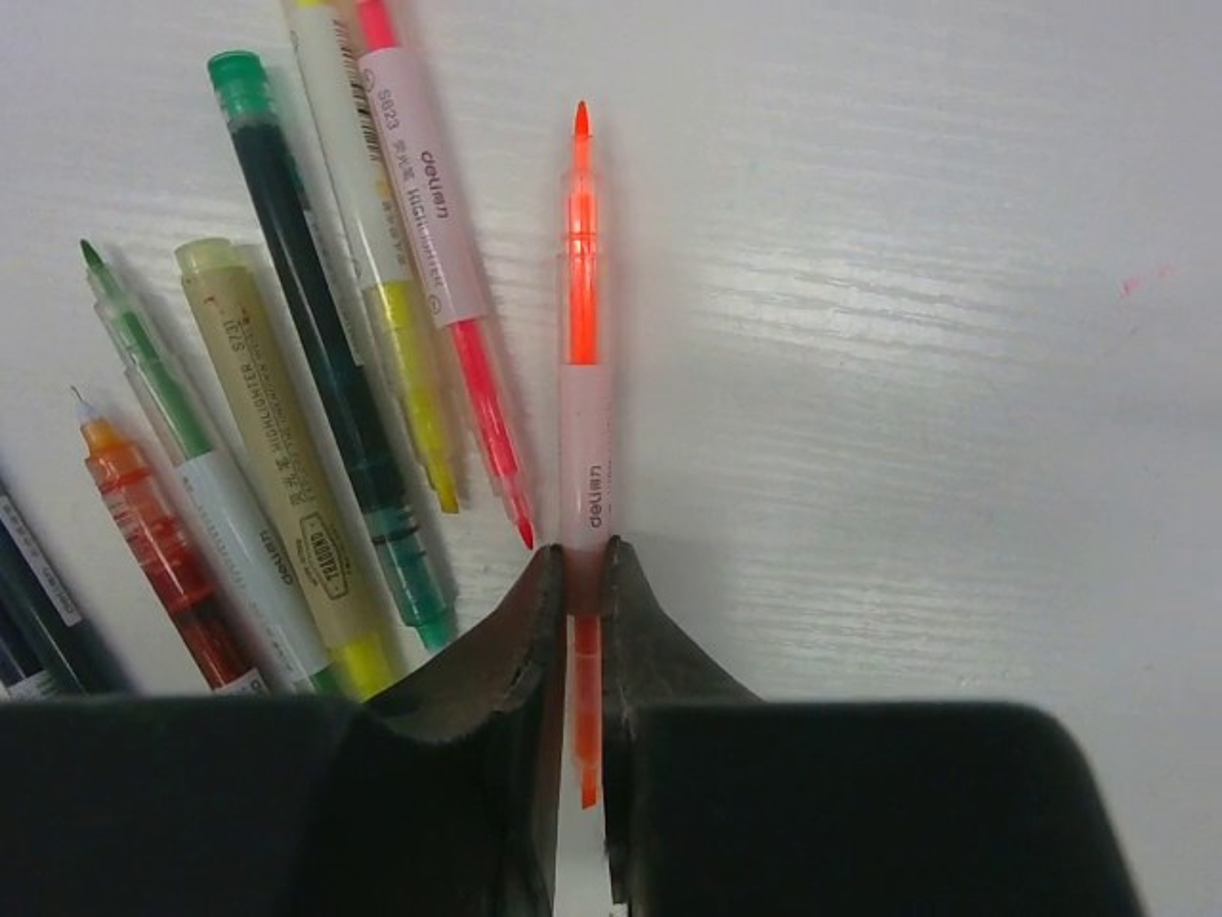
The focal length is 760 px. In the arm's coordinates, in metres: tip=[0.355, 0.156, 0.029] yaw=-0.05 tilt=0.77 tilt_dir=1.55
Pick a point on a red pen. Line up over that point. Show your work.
Red pen: pixel (392, 67)
Spot straight below the gripper: (588, 558)
Error right in the image ≈ -0.033 m
Error up in the image ≈ 0.090 m
Image right, in the arm's axes = (cos(yaw), sin(yaw)) = (cos(-0.05), sin(-0.05)) = (0.999, -0.050)
Image up, in the arm's axes = (-sin(yaw), cos(yaw)) = (0.050, 0.999)
Move = error right × image right + error up × image up = -0.033 × (0.999, -0.050) + 0.090 × (0.050, 0.999) = (-0.028, 0.092) m
Target = tip + move = (0.355, 0.156) + (-0.028, 0.092) = (0.327, 0.248) m
Distance to move = √((-0.028)² + 0.092²) = 0.096 m
Lined up before the move (within 0.02 m)? 0.096 ≥ 0.02, so no
